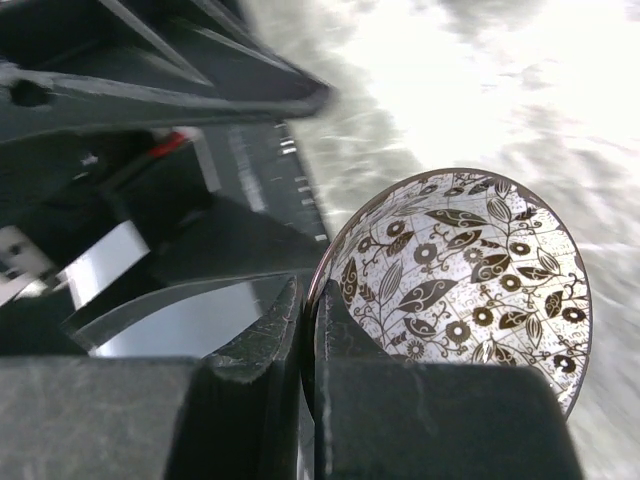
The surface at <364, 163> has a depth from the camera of 35.6 centimeters.
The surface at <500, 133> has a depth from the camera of 28.7 centimeters.
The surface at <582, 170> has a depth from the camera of 26.0 centimeters.
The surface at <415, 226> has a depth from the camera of 16.4 centimeters.
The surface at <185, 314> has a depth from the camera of 51.5 centimeters.
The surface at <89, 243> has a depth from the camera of 18.3 centimeters.
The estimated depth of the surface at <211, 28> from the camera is 13.2 centimeters.
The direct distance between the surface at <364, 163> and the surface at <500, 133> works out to 11.7 centimeters.
